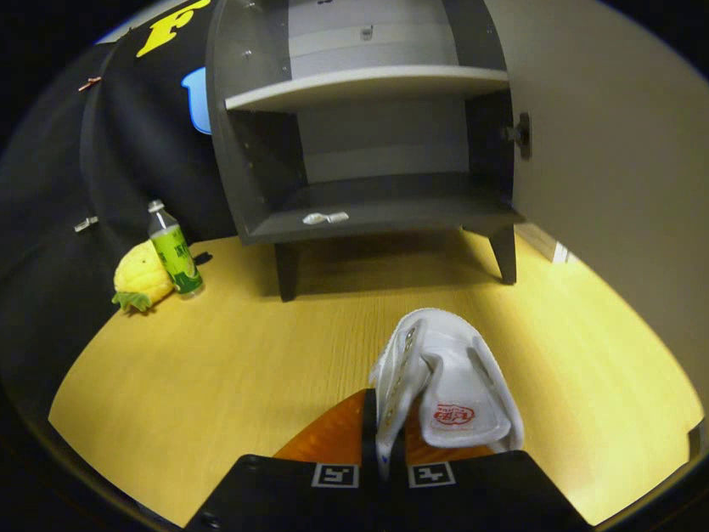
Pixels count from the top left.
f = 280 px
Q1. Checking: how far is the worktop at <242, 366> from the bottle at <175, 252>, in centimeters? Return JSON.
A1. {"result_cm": 26.1}

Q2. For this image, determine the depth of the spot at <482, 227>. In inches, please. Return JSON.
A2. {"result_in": 11.5}

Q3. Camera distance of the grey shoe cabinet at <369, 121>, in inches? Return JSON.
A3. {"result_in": 18.3}

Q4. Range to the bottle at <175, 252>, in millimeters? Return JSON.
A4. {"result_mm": 400}

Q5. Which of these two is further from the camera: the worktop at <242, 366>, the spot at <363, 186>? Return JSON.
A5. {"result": "spot at <363, 186>"}

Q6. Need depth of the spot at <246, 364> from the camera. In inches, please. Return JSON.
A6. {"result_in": 11.3}

